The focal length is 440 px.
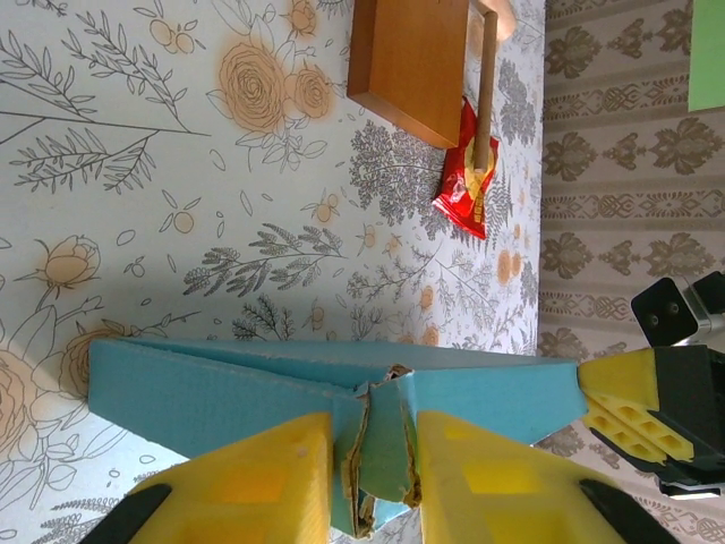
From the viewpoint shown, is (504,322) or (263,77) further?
(504,322)

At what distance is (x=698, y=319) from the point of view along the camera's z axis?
268 millimetres

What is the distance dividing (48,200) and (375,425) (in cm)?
14.1

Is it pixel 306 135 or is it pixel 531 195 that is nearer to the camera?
pixel 306 135

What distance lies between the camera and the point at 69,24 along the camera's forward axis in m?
0.15

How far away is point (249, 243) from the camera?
0.22 meters

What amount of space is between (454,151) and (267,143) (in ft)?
0.65

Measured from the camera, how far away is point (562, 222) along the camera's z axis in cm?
63.5

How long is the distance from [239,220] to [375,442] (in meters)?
0.15

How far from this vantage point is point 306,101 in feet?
0.81

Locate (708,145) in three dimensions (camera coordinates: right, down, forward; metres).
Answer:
(0.411, -0.153, 0.525)

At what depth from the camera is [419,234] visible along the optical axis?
0.35m

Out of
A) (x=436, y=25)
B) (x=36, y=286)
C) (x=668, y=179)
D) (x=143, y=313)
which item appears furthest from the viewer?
(x=668, y=179)

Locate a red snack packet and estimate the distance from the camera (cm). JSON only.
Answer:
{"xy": [465, 181], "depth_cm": 37.5}

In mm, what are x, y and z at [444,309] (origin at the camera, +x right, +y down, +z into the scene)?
(70, 33, 394)

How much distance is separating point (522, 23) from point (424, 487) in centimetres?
56.6

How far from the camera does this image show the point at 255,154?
0.22m

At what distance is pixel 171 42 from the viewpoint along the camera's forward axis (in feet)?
0.60
